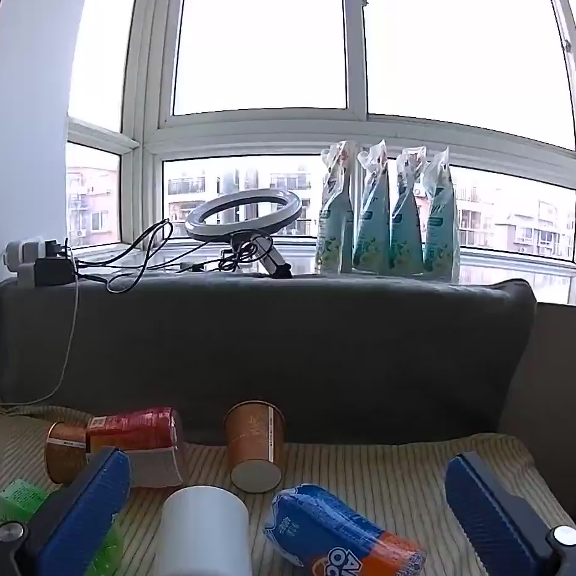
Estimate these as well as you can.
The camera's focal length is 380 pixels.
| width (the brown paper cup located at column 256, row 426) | 0.06m. |
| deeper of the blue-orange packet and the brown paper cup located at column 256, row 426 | The brown paper cup. |
